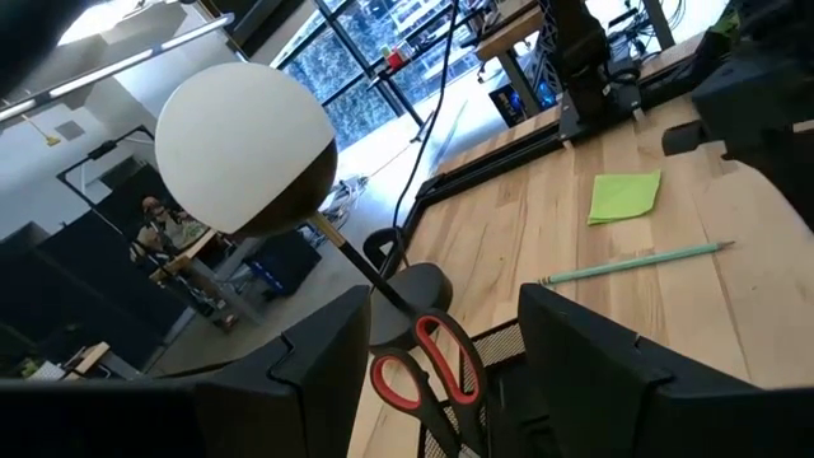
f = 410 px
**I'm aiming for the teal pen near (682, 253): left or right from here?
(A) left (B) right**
B

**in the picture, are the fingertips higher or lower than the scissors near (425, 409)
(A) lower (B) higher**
B

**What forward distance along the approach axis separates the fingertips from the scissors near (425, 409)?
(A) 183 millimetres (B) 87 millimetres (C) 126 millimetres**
C

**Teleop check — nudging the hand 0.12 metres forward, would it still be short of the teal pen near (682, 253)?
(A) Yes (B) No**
A

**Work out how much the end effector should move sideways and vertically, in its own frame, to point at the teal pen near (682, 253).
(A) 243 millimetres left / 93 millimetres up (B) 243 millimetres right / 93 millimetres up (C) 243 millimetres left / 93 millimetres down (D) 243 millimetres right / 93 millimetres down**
D

